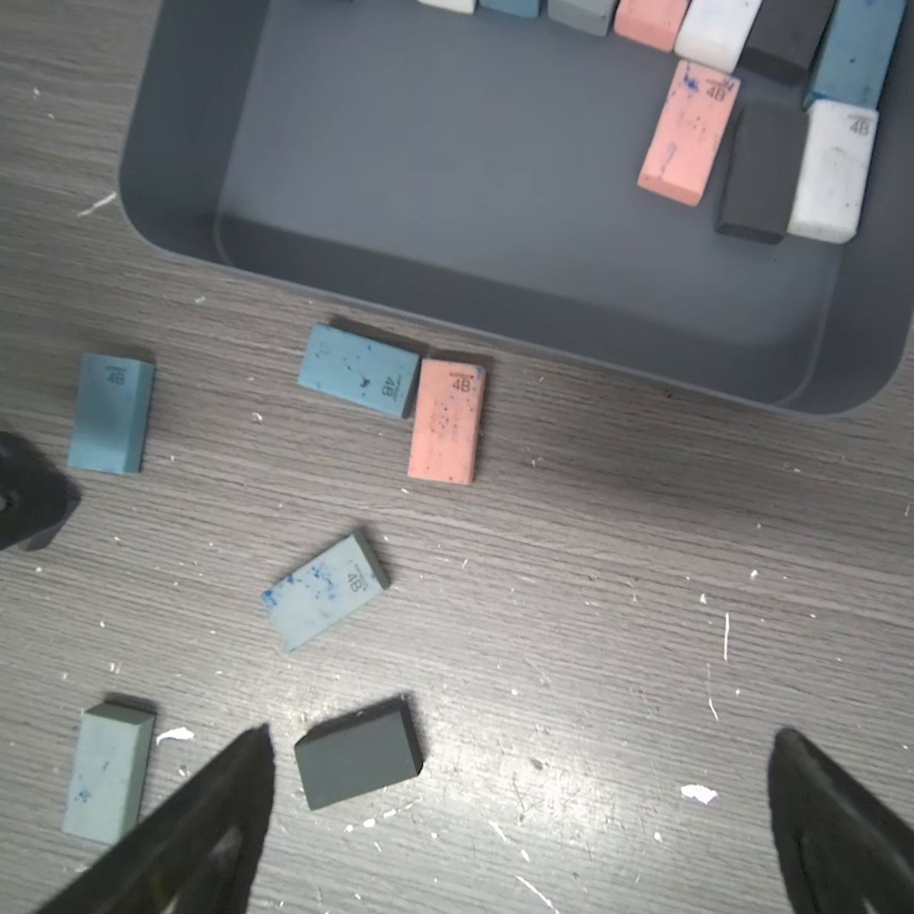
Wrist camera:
Prompt: Once the image is turned upside down by a half-turn rotation, is the pink eraser at pixel (704, 90) on the left or right of the white eraser at pixel (842, 125)?
[A] left
[B] right
Response: B

Prompt: To put the white eraser at pixel (842, 125) on the opposite side of the pink eraser at pixel (704, 90) in the camera's view, should it be moved right or left?
[A] left
[B] right
Response: A

